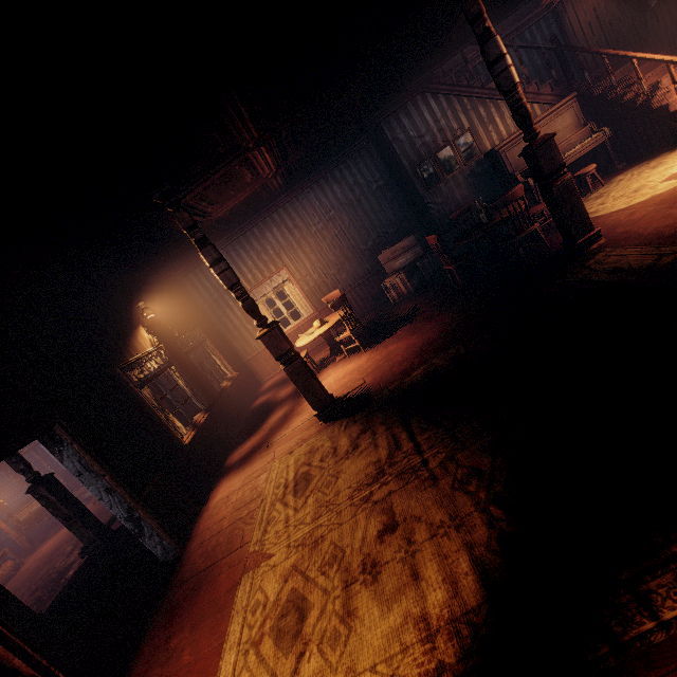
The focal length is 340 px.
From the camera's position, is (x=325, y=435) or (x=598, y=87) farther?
(x=598, y=87)

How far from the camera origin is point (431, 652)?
1798 millimetres

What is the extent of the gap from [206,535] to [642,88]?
35.0ft

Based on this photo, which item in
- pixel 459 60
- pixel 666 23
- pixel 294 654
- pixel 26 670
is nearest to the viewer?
pixel 294 654

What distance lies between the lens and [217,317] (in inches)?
386

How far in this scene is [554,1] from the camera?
26.9 feet

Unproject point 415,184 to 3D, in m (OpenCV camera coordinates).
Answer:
(1.82, -3.66, 8.05)

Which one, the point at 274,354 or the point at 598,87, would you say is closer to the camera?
the point at 274,354

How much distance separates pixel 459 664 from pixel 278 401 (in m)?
6.20

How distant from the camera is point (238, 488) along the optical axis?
197 inches

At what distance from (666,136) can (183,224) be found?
355 inches

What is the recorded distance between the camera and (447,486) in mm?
2668

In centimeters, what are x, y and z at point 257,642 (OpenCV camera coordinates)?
(-60, 225, 250)

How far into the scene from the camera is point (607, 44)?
25.6ft

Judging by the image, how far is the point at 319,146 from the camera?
7.21m

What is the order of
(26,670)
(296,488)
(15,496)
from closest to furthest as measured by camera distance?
1. (26,670)
2. (296,488)
3. (15,496)

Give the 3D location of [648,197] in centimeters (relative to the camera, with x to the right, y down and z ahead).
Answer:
(466, -212, 508)

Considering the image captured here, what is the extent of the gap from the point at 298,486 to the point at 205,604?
137 cm

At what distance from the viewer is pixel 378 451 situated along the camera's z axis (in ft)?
11.9

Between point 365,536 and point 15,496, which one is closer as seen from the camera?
point 365,536

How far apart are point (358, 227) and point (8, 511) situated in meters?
24.7

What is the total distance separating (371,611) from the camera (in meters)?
2.18

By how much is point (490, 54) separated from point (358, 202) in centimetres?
521
